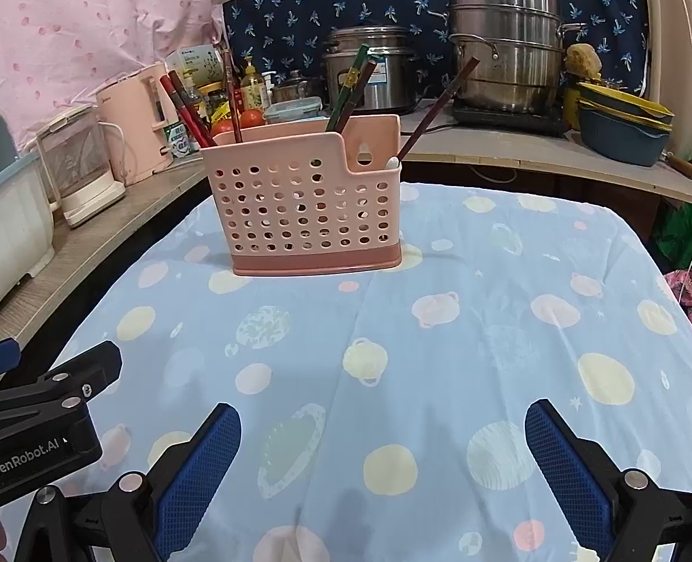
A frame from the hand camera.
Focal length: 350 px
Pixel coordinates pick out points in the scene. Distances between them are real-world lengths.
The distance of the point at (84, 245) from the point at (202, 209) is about 21.0 centimetres.
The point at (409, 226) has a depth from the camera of 42.2 centimetres.
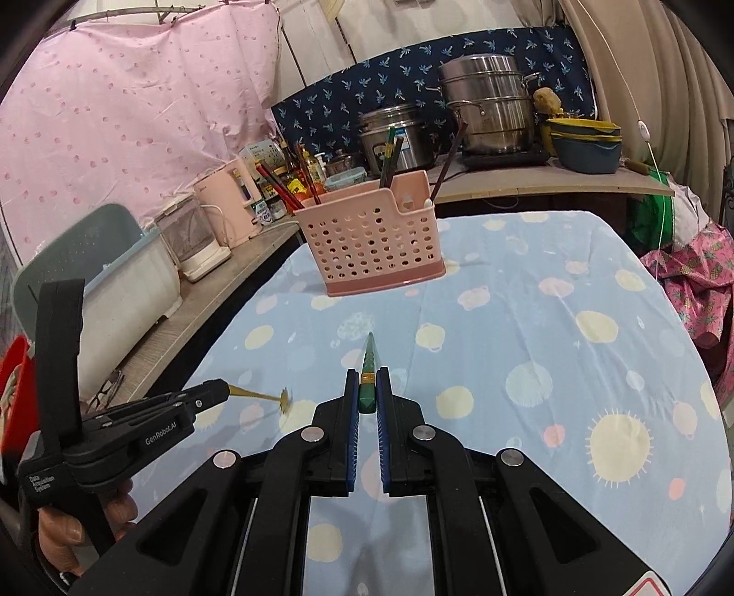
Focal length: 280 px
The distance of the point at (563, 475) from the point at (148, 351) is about 62.3 centimetres.
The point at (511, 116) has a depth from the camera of 60.2 centimetres.
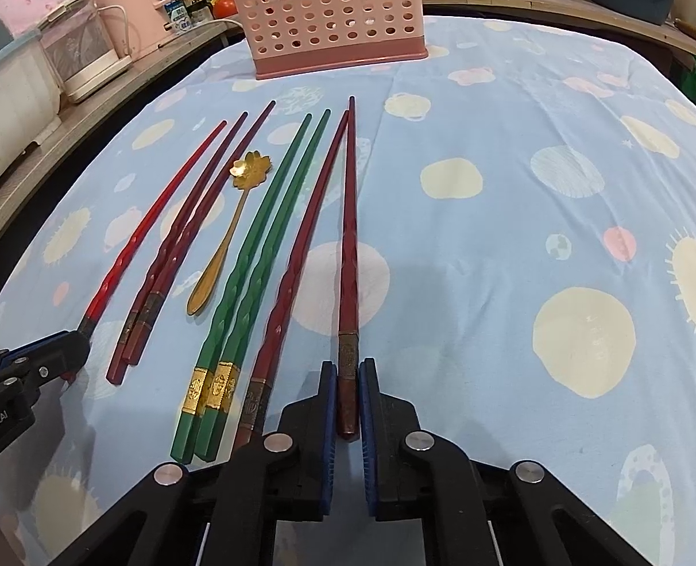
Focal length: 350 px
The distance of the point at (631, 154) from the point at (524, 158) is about 8.7 centimetres.
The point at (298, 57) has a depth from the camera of 31.1 centimetres.
